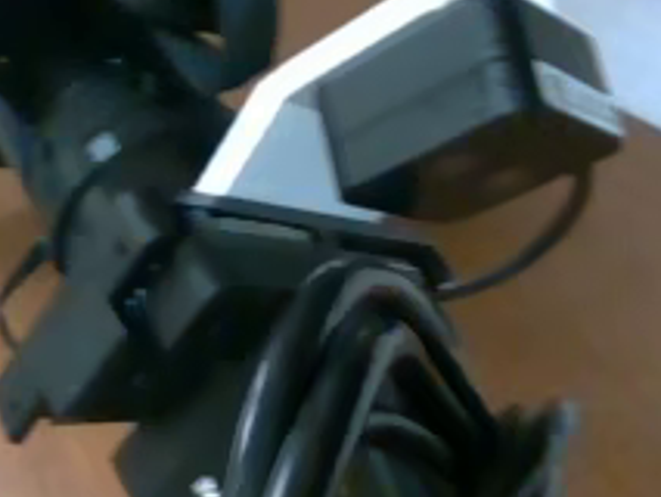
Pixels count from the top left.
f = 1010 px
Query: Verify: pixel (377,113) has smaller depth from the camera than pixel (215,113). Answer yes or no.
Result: Yes.
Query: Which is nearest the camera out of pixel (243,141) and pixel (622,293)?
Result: Pixel (243,141).
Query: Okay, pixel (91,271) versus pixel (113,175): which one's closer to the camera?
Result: Pixel (91,271).
